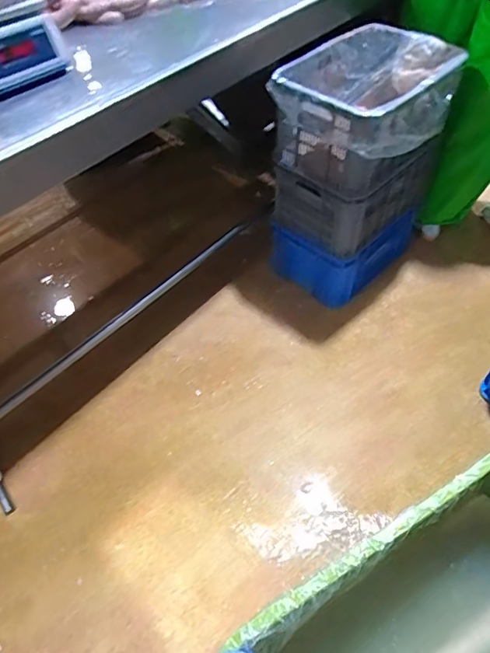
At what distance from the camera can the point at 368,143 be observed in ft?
4.212

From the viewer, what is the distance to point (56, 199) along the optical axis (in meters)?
2.184

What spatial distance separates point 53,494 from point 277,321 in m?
0.945

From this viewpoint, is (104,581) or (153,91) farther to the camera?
(104,581)

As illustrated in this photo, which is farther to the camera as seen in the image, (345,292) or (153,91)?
(345,292)

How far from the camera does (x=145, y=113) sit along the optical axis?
106.6 cm

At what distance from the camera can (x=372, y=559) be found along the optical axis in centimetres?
59.2

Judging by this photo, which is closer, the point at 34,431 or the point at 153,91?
the point at 153,91

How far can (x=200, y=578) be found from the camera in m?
1.248

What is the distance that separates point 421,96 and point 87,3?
0.936 meters

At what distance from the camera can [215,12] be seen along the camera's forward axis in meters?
1.588

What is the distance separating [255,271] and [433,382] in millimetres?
785

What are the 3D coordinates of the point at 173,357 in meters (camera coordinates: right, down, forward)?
(-0.252, 0.110, 1.687)

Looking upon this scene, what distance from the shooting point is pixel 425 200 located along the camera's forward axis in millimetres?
1850

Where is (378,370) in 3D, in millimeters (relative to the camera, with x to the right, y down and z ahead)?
(458, 151, 1653)

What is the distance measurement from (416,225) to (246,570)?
1.523 meters

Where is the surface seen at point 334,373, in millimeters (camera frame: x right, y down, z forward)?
(302, 160, 1637)

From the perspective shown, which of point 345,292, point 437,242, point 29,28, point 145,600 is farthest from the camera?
point 437,242

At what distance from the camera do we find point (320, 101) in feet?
4.187

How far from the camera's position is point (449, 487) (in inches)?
24.94

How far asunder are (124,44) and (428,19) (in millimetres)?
1028

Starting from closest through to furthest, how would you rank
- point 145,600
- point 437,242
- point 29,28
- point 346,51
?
point 29,28, point 145,600, point 346,51, point 437,242

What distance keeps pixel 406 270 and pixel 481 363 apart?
462 mm
